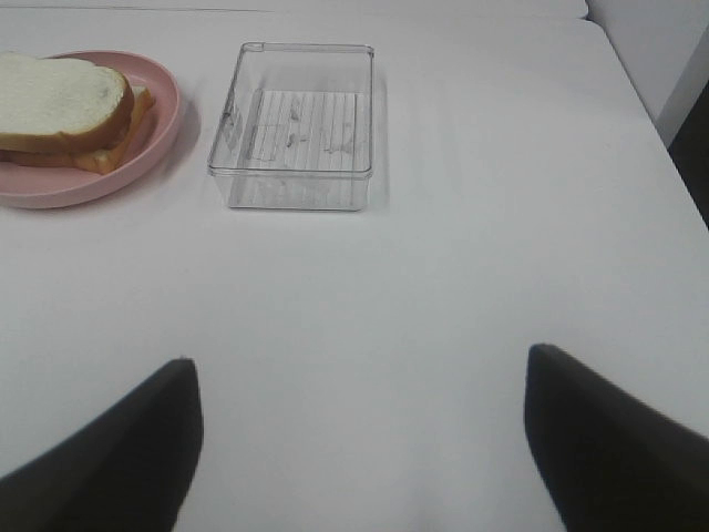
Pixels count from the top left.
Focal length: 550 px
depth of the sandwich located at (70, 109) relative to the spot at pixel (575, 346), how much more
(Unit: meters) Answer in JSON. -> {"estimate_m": 0.081}
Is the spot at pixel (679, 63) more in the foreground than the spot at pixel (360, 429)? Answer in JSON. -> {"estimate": false}
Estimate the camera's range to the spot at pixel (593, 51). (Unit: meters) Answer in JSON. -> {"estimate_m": 0.631}
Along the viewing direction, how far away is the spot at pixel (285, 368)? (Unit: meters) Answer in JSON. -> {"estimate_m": 0.383}
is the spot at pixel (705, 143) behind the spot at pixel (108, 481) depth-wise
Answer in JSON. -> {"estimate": true}
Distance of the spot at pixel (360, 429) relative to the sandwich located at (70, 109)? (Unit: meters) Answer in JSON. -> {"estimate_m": 0.359}
